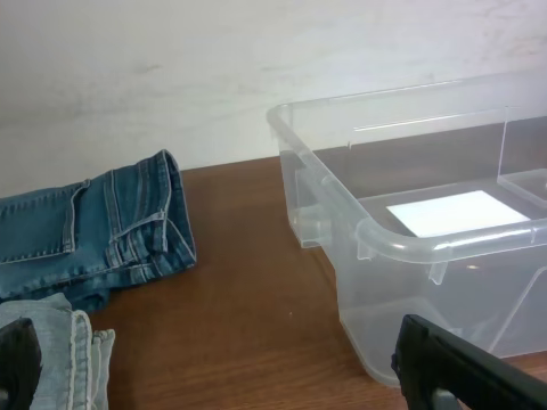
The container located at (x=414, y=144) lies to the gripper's right.
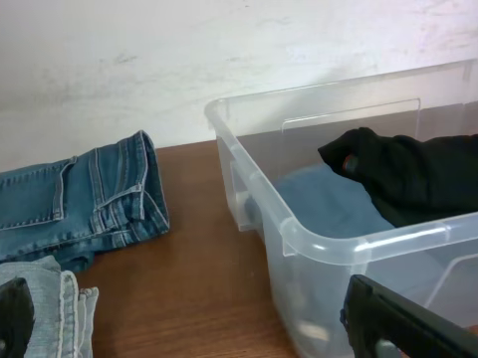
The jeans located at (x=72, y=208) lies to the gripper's left.
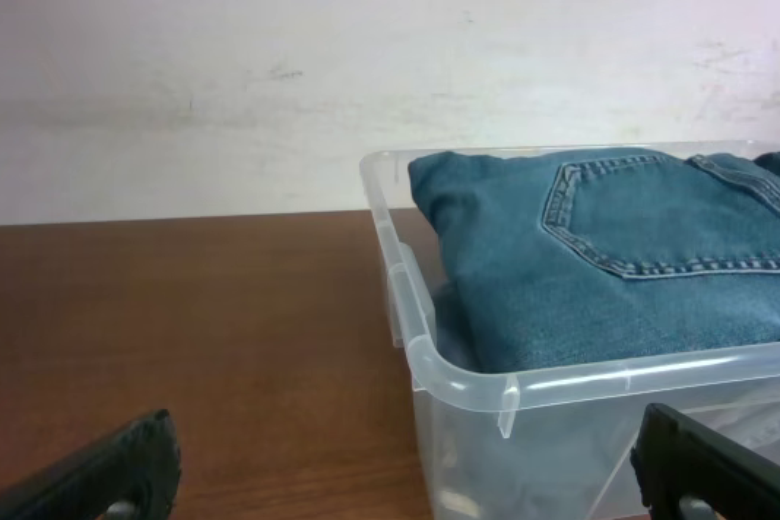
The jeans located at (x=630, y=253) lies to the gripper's right.
